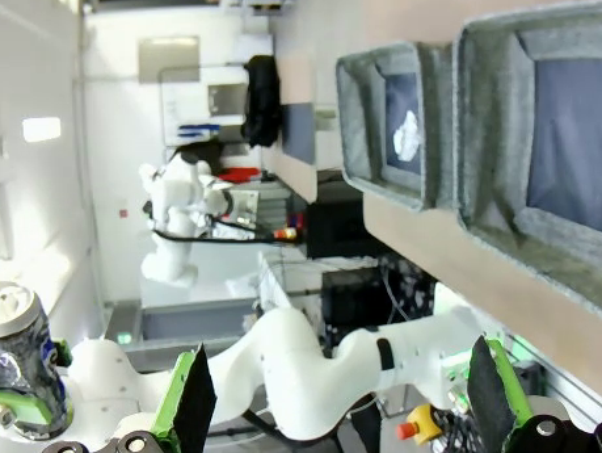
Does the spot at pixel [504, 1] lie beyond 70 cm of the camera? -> No.
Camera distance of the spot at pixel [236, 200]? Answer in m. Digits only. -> 2.199
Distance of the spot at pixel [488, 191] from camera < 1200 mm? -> Yes.
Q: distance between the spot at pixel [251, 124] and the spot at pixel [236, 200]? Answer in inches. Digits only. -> 16.3
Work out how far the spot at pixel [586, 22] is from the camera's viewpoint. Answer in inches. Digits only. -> 13.1
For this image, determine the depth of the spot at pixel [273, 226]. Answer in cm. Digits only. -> 227.7
